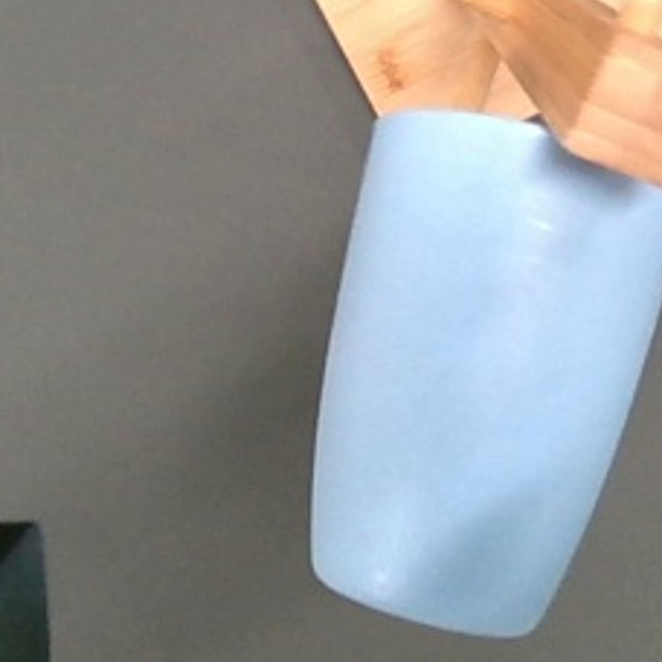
Operator: For a two-finger grasp, how wide is the pale blue cup?
Robot: I'd estimate 72 millimetres.
Operator: Need depth of the pale blue cup from the camera.
Robot: 245 millimetres or so.
Operator: Roughly how long would you say the pale blue cup is?
Robot: Best guess, 114 millimetres.
